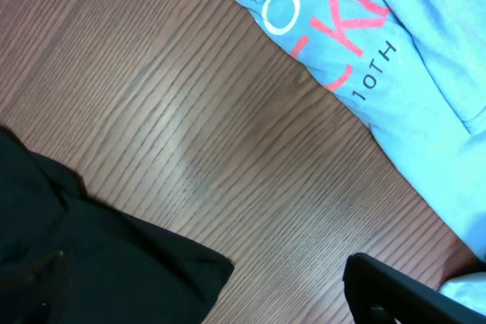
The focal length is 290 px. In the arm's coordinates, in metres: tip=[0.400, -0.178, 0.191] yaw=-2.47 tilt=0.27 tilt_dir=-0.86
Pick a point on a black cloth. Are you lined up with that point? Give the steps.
Black cloth: at (10, 211)
Where the gripper would land: (210, 163)
Error right in the image: about -0.204 m
Error up in the image: about -0.050 m
Image right, in the arm's axes = (cos(yaw), sin(yaw)) = (cos(-2.47), sin(-2.47)) = (-0.783, -0.622)
Image up, in the arm's axes = (-sin(yaw), cos(yaw)) = (0.622, -0.783)
Move = error right * image right + error up * image up = -0.204 * (-0.783, -0.622) + (-0.050) * (0.622, -0.783) = (0.129, 0.166) m
Target = tip + move = (0.400, -0.178) + (0.129, 0.166) = (0.529, -0.012) m
Length of the move = sqrt(0.129^2 + 0.166^2) = 0.210 m
Lined up (within 0.02 m)? 0.210 >= 0.02, so no
